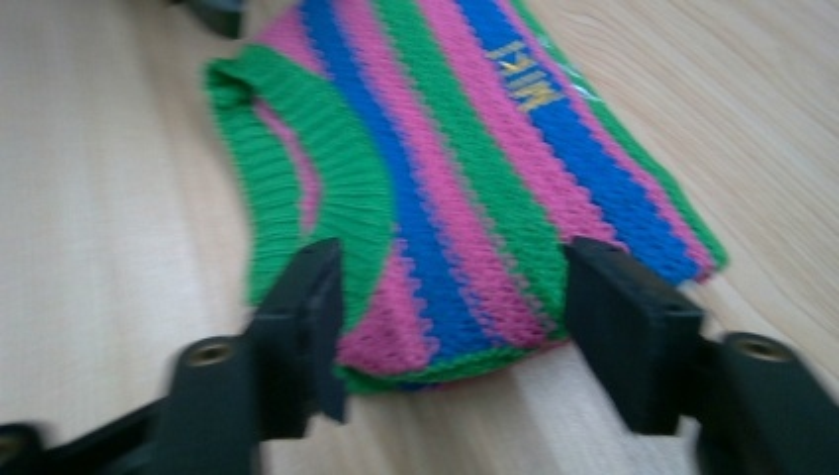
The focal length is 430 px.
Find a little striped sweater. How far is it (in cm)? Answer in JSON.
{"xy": [430, 145], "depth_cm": 14.3}
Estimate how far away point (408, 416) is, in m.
0.119
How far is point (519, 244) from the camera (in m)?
0.125
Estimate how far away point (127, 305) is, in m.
0.132
